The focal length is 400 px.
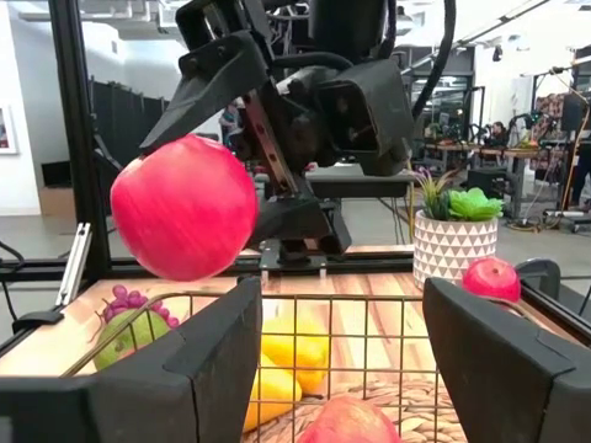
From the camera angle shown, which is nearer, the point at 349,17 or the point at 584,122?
the point at 349,17

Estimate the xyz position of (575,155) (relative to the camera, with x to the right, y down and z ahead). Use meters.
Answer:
(3.035, -0.714, 4.169)

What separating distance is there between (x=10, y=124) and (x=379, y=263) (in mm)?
5055

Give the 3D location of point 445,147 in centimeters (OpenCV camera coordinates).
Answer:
(192.4, -95.7, 505.4)

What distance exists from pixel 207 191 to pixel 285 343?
0.825ft

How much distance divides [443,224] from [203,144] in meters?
0.496

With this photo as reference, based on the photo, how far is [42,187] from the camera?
15.374 ft

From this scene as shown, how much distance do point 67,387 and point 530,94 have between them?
598.0 centimetres

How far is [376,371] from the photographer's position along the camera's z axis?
39.8cm

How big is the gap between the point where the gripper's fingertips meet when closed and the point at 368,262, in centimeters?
66.9

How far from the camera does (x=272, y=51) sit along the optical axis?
0.249 m

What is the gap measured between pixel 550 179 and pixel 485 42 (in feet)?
6.632

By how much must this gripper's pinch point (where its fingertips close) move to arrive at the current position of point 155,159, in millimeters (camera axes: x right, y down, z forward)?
(-80, -48, 80)

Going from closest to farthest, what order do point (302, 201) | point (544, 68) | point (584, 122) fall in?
point (302, 201) → point (584, 122) → point (544, 68)

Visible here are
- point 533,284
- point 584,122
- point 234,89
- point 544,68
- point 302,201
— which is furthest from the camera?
point 544,68

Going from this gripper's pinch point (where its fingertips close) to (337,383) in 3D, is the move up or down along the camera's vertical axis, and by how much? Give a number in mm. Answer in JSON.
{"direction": "down", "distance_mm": 150}

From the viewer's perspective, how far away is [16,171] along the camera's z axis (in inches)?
181.64

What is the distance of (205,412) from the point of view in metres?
0.063

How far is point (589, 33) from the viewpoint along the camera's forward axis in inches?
184.83

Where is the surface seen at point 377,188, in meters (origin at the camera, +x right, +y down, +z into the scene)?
(0.227, -0.090, 1.100)

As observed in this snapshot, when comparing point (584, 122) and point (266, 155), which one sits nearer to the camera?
point (266, 155)

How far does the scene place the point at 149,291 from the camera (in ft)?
2.260

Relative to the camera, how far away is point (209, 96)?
0.213 meters

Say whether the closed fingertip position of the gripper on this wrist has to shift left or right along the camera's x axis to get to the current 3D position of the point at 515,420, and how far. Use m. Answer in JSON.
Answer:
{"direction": "right", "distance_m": 0.022}

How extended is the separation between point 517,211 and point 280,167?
494.5 cm

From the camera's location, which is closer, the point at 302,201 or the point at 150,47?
the point at 302,201

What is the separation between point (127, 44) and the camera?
17.021 ft
